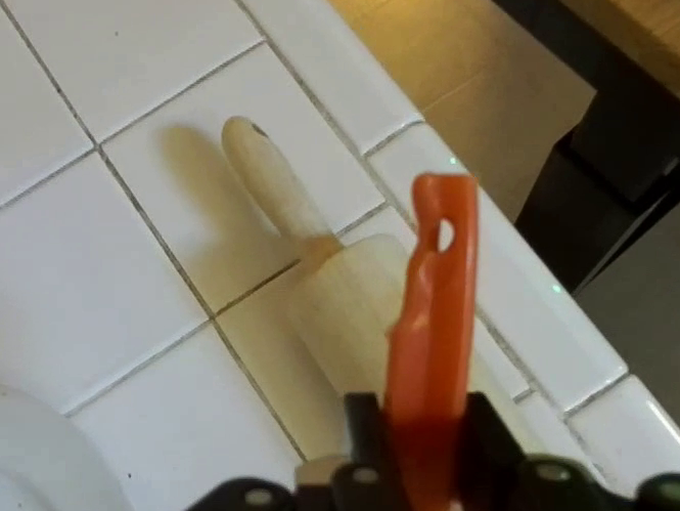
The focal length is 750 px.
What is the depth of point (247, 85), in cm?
38.7
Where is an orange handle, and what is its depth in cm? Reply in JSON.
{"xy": [429, 347], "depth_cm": 16.0}
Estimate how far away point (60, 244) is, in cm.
37.6
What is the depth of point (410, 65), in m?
1.56
